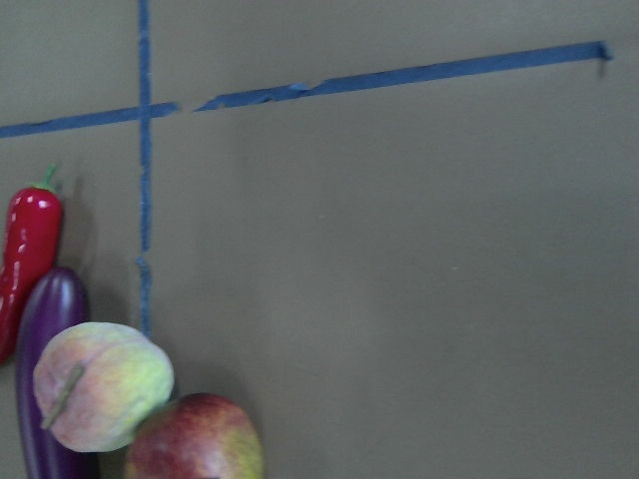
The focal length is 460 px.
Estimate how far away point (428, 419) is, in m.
0.279
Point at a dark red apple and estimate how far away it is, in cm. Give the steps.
Pixel: (201, 436)
Endpoints: (136, 436), (257, 436)
Size in pixels = 257 - 136 = 121 px
True size: about 6.9 cm
Distance = focal length * true size / size in pixels = 460 * 6.9 / 121 = 26.2 cm
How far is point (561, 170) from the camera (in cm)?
26.8
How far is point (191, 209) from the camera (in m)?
0.332
